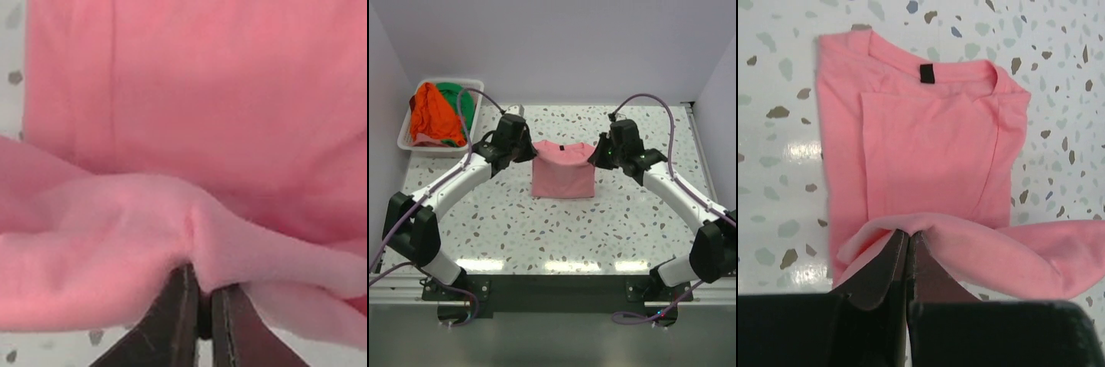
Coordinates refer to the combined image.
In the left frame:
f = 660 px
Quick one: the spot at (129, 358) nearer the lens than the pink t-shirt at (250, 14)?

yes

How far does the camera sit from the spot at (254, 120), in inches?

about 12.4 in

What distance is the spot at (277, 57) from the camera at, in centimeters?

about 30.7 cm

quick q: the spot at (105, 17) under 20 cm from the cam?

no

